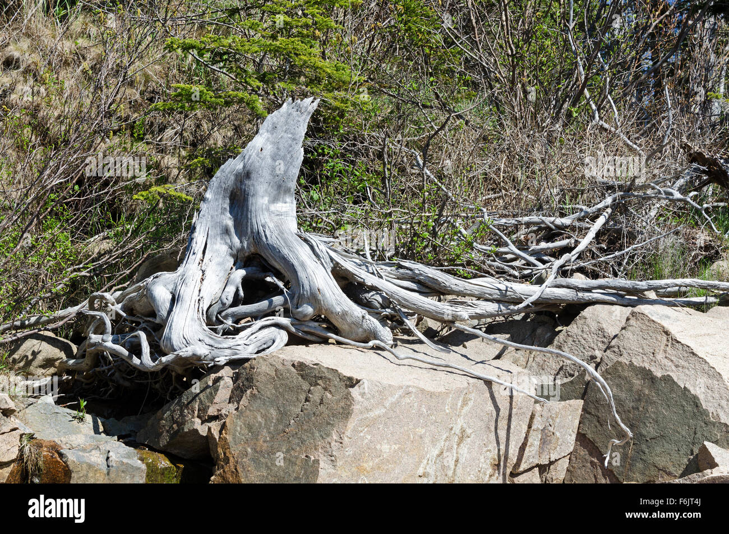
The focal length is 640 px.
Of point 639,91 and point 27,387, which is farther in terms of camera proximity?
point 639,91

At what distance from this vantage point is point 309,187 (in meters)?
7.61

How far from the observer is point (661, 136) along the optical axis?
7.89 m

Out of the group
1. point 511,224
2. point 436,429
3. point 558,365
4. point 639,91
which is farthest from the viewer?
point 639,91

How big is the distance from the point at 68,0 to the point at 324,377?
7797 mm

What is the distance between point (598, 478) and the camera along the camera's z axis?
4844mm

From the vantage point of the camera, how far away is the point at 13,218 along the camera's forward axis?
18.1 feet

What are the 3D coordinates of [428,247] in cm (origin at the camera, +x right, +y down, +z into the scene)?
(59, -18, 596)

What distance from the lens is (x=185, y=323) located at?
187 inches

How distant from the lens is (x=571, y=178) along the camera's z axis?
271 inches

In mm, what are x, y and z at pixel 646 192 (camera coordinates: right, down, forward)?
(2926, -774, 6688)

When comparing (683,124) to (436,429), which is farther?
(683,124)

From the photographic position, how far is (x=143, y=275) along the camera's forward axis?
6207 mm

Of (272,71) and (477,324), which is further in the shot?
(272,71)

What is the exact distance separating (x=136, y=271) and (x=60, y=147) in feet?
4.87

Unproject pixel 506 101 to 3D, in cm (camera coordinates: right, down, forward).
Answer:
(185, -215, 838)

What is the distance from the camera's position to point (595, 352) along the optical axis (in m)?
5.14

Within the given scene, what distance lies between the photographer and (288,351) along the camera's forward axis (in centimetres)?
458

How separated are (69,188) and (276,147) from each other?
2.25 metres

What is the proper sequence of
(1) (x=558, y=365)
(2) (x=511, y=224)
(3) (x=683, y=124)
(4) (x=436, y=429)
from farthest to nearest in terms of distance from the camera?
(3) (x=683, y=124), (2) (x=511, y=224), (1) (x=558, y=365), (4) (x=436, y=429)

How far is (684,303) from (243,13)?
20.3 feet

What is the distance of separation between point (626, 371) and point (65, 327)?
5.05 m

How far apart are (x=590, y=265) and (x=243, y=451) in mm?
3843
